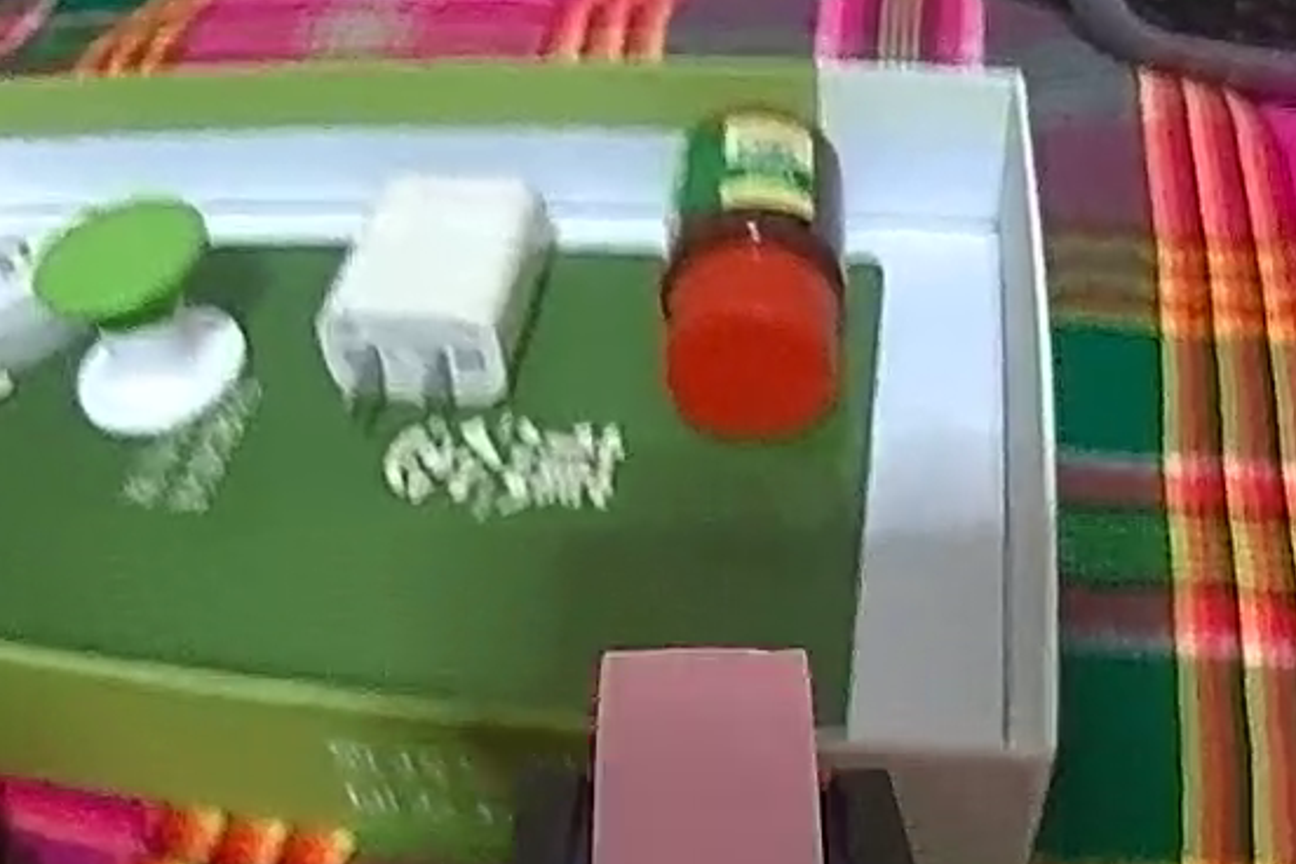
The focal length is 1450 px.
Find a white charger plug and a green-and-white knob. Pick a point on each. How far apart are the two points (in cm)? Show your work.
White charger plug: pixel (437, 287), depth ≈ 24.2 cm
Green-and-white knob: pixel (120, 287), depth ≈ 23.3 cm
Offset across the image ≈ 5.5 cm
Depth offset = 24.2 − 23.3 = 0.9 cm
Total distance = √(offset across the image² + depth offset²) = √(5.5² + 0.9²) = 5.6 cm
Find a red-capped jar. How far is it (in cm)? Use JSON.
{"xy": [761, 287], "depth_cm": 22.4}
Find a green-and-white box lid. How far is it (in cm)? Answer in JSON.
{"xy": [949, 381], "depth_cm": 24.6}
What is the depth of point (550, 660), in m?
0.210
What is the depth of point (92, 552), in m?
0.229
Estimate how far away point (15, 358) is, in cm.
26.2
